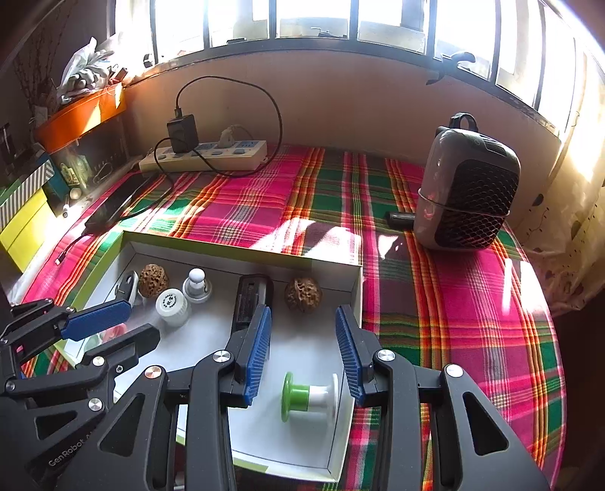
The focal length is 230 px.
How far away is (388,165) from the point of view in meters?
0.374

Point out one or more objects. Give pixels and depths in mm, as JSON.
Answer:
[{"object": "green-and-white spool", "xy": [308, 395], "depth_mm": 114}, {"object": "grey heater", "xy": [467, 194], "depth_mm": 167}]

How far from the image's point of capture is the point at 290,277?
0.622 feet

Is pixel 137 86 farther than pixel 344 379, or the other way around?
pixel 137 86

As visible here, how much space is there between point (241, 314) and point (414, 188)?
0.311 meters

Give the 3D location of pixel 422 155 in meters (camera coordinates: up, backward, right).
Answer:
(0.190, -0.379, 0.235)

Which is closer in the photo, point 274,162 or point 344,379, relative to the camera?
point 344,379

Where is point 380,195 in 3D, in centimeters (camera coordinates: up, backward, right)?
(8.0, -30.2, 10.9)

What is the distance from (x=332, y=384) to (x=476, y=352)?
0.140 m

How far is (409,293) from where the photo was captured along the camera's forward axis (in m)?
0.192

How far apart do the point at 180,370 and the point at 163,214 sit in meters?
0.258

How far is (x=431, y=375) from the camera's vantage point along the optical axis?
2.65 inches

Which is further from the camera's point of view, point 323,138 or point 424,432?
point 323,138

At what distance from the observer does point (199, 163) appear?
0.343 m

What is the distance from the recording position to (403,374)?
65mm

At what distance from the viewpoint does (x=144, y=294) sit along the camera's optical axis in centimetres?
16.6

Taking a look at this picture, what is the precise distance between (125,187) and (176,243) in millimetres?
262

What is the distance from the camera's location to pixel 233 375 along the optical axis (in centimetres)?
7.1
